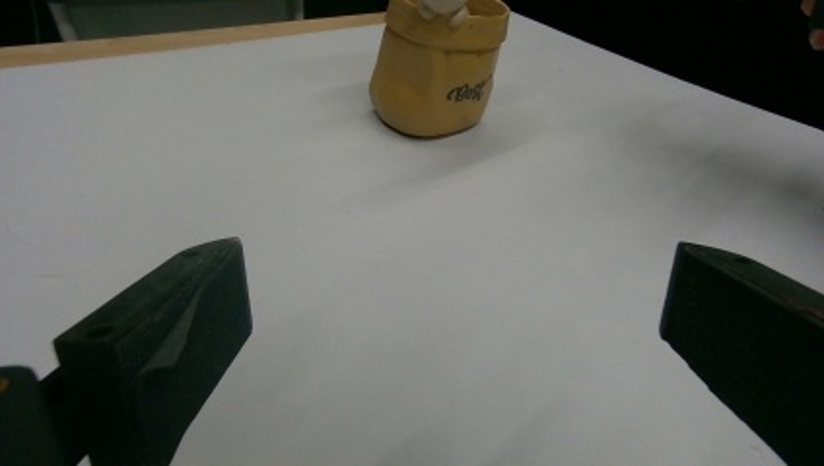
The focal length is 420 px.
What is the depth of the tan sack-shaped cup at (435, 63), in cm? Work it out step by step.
Physical size ≈ 7.6 cm
Edge pixels: (379, 51), (493, 77)
Apparent size = √((493 - 379)² + (77 - 51)²) = 117 px
Distance from the camera = focal length · physical size / apparent size = 420 · 7.6 / 117 = 27.3 cm
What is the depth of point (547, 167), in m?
0.277
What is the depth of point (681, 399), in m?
0.162
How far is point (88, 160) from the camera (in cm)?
22.0
